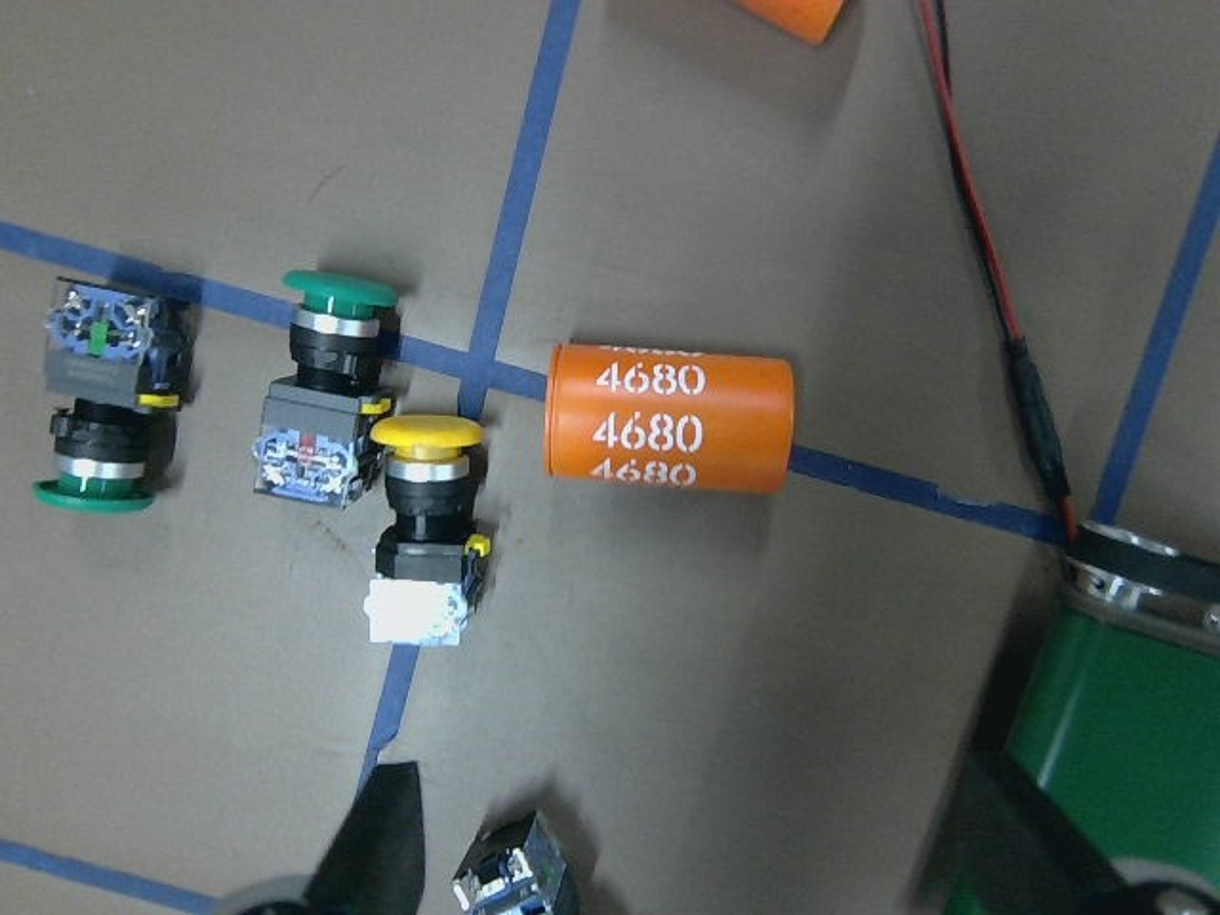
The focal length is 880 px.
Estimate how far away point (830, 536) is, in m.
0.333
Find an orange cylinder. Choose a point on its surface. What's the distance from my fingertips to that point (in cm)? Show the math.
Where the fingertips would meet: at (683, 778), depth ≈ 16.0 cm
Orange cylinder: at (645, 418), depth ≈ 28.2 cm
Forward = object depth - fingertip depth = 28.2 - 16.0 = 12.2 cm
Right of the fingertips ≈ -0.3 cm
Down from the fingertips ≈ -7.1 cm
Distance = sqrt(forward^2 + right^2 + down^2) = sqrt(12.2^2 + (-0.3)^2 + (-7.1)^2) = 14.1 cm
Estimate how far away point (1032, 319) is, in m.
0.321
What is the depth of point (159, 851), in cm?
35.5
